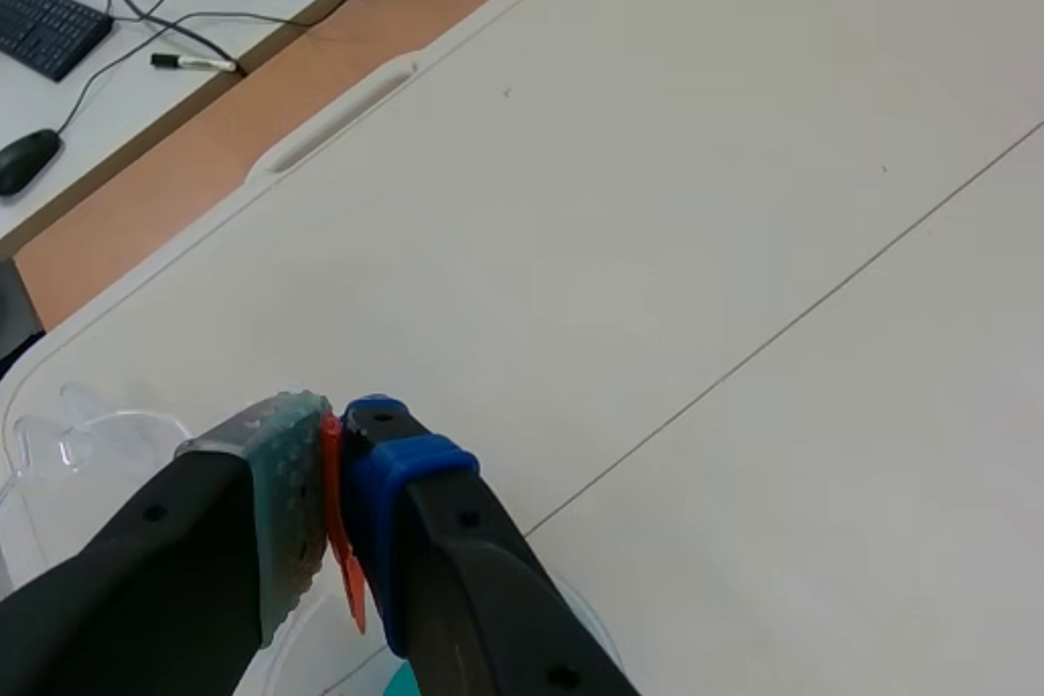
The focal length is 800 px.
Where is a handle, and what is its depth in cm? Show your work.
Position in the image: (386, 78)
Edges: (249, 182), (416, 57)
Apparent span = sqrt((416 - 249)^2 + (182 - 57)^2) = 209 px
Physical span ≈ 12.4 cm
Depth = focal length * physical span / apparent span = 800 * 12.4 / 209 = 47.5 cm
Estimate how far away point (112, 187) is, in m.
0.877
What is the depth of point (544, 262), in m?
0.356
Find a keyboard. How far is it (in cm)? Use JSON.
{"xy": [33, 25], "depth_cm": 108.6}
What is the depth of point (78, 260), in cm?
83.7
